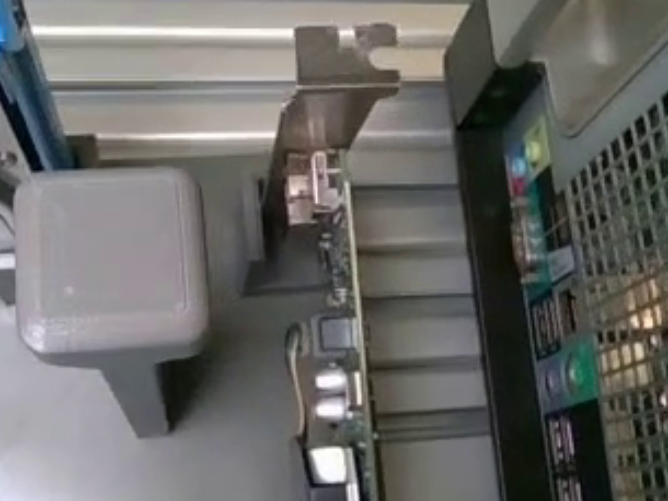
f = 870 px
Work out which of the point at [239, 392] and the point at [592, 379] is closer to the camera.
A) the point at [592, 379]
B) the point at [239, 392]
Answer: A
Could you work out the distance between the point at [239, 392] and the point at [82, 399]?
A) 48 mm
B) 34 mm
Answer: A
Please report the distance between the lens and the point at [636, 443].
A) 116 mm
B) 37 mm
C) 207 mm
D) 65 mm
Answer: C
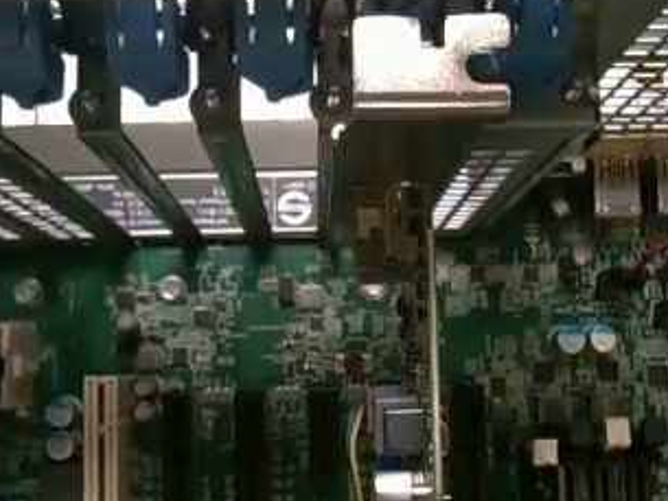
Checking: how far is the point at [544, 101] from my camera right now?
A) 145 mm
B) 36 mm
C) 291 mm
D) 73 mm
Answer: A
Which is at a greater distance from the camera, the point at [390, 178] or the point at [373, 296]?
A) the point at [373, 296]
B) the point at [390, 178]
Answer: A
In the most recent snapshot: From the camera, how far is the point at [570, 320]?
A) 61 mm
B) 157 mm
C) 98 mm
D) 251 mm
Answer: D
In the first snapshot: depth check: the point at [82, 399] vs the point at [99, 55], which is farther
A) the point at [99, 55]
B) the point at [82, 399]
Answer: A
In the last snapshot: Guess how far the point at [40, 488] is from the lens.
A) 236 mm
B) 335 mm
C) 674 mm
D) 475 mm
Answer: A
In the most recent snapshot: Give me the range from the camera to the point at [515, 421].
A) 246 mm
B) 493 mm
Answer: A
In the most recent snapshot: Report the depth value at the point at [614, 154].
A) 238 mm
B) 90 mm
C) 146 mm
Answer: A
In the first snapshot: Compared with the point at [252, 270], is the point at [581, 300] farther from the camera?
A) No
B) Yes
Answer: A
